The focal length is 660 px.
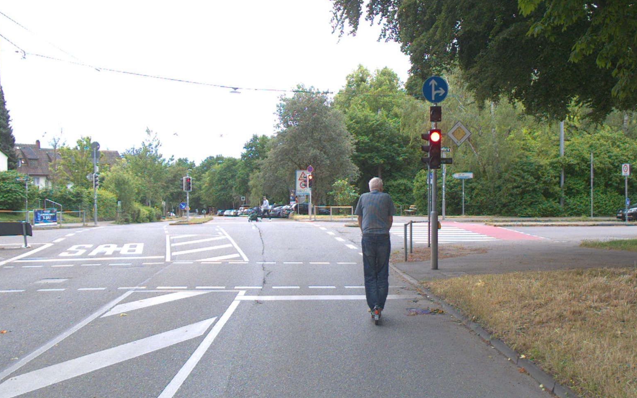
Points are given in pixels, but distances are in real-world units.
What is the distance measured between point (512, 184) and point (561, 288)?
3719 centimetres

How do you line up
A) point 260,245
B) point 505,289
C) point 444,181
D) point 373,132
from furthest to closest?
point 373,132
point 444,181
point 260,245
point 505,289

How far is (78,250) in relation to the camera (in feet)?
71.3

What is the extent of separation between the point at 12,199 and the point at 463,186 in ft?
94.4

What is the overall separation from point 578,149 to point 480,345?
4223 cm

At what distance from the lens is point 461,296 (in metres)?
9.64

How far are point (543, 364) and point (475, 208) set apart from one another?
136 feet

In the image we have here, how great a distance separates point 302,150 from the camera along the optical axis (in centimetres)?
5508

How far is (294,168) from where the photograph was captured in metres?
59.8

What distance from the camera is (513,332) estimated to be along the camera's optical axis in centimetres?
733

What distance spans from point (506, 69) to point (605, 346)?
12252 millimetres

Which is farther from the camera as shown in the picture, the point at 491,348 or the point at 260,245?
the point at 260,245

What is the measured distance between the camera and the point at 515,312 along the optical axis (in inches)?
322

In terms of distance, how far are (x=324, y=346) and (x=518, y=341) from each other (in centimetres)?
209

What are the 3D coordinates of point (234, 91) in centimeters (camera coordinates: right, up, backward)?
(-383, 470, -3082)

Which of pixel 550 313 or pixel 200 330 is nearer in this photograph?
pixel 550 313

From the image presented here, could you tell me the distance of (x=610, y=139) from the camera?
47.2 meters

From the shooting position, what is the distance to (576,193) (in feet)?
151

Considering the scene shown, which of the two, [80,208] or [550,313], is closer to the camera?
[550,313]

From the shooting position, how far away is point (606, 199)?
45618 mm

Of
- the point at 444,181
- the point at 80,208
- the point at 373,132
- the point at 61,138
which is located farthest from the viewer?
the point at 61,138

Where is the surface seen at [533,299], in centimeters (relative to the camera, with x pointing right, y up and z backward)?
(287, -127, -873)

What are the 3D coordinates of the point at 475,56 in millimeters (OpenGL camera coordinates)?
(4519, 3914, -18973)
